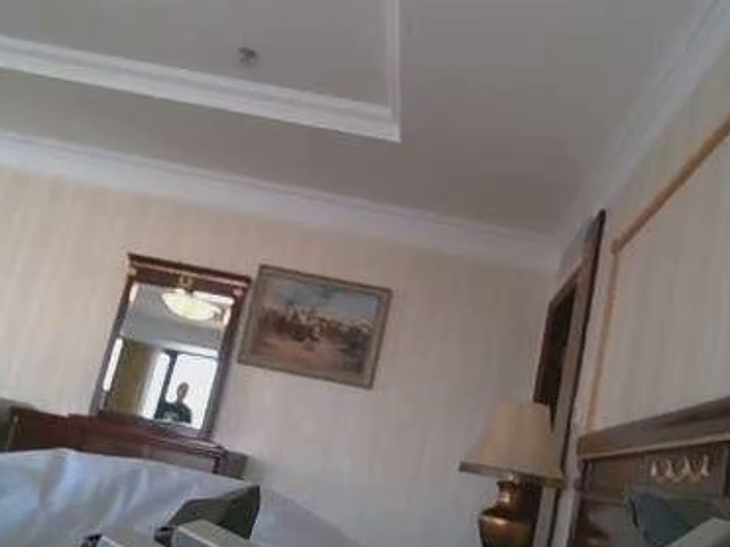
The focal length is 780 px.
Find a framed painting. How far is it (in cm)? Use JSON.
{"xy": [313, 327], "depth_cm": 451.2}
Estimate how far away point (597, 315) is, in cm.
315.3
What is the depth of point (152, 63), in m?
3.70
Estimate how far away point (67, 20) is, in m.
3.46
